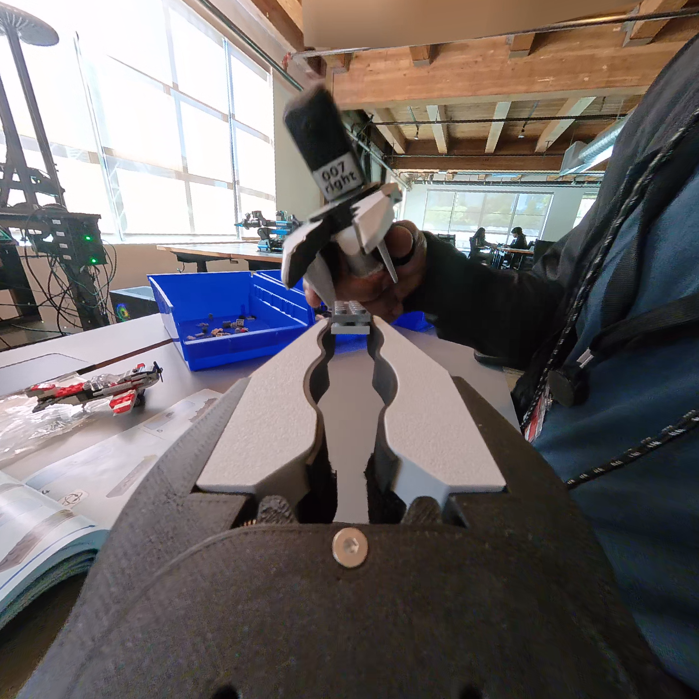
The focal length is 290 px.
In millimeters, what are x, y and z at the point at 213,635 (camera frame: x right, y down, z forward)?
(-19, 40, 41)

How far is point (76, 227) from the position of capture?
1129 mm

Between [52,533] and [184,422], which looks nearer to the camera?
[52,533]

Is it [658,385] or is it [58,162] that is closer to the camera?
[658,385]

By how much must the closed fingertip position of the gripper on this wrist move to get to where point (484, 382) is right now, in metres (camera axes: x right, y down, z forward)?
(0.218, 0.070, 0.321)

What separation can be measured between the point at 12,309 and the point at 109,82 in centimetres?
193.1

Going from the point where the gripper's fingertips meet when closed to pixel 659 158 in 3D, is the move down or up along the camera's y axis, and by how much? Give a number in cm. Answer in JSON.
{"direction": "up", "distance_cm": 11.1}

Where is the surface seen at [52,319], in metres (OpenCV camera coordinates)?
(-1.775, -0.181, 1.751)

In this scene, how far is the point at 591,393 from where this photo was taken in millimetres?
226

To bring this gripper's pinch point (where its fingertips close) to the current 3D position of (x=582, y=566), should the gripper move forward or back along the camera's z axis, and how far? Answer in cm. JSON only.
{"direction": "back", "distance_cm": 10.1}

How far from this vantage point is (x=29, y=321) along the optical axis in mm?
1678

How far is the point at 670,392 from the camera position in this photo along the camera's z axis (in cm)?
16.2

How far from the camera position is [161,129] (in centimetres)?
271.5

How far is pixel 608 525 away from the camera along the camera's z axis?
7.58 inches

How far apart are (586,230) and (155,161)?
11.644 feet

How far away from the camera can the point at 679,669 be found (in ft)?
0.50

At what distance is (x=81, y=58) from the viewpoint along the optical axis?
209.5cm

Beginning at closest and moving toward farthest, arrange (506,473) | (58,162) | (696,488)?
(506,473), (696,488), (58,162)

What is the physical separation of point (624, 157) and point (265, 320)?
59.5 centimetres

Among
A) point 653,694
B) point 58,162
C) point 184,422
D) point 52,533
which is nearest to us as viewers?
point 653,694

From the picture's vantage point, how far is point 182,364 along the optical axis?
1.518ft

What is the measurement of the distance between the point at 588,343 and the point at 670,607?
6.41 inches

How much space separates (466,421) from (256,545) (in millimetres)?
57

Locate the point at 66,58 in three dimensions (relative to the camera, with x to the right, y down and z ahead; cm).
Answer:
(-195.9, -201.4, 202.9)

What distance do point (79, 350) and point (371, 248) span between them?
1.863 feet

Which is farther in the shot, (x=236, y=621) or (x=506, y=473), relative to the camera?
(x=506, y=473)

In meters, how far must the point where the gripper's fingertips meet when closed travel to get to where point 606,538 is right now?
0.22
